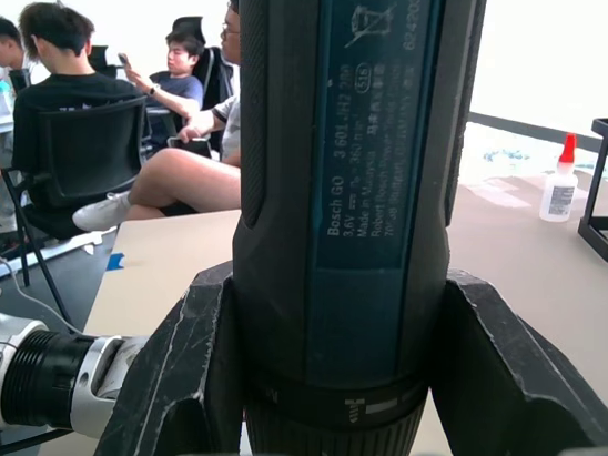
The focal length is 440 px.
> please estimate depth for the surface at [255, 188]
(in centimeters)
Depth: 6.5 cm.
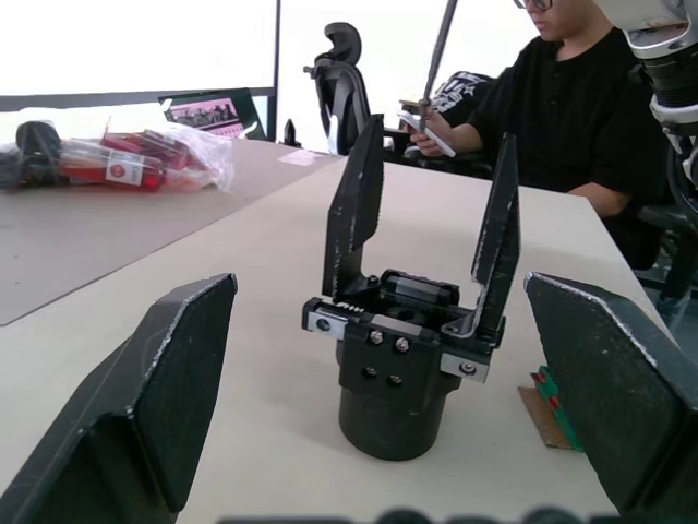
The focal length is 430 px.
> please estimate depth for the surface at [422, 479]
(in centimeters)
Depth: 18.2 cm.
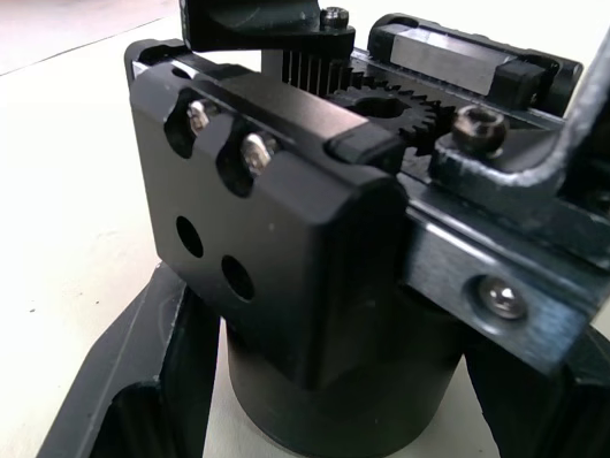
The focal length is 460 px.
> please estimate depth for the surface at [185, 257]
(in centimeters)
Depth: 6.6 cm.
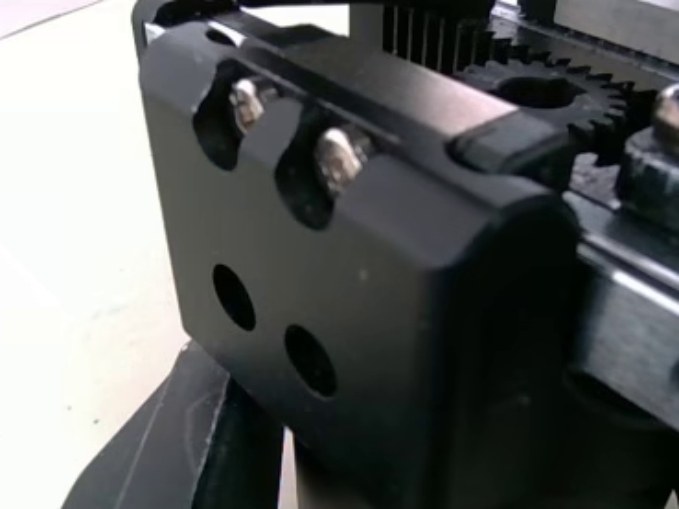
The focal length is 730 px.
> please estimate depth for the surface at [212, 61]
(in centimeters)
Depth: 6.2 cm.
